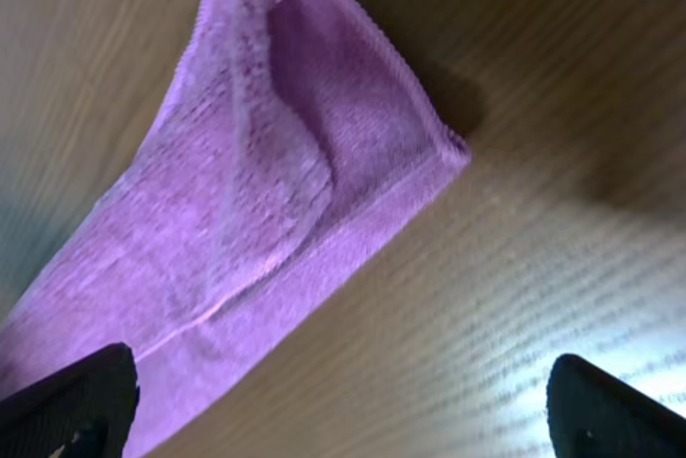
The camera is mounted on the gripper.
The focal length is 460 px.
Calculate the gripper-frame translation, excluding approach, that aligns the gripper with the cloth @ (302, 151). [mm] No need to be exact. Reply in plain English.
Slide 13 millimetres to the left and 28 millimetres up.

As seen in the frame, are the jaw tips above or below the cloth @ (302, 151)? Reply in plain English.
In the frame, the jaw tips are below the cloth @ (302, 151).

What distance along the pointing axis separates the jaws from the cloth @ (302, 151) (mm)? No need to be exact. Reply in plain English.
About 78 millimetres along the axis.

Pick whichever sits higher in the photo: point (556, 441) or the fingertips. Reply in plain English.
In the photo, the fingertips appear higher than point (556, 441).

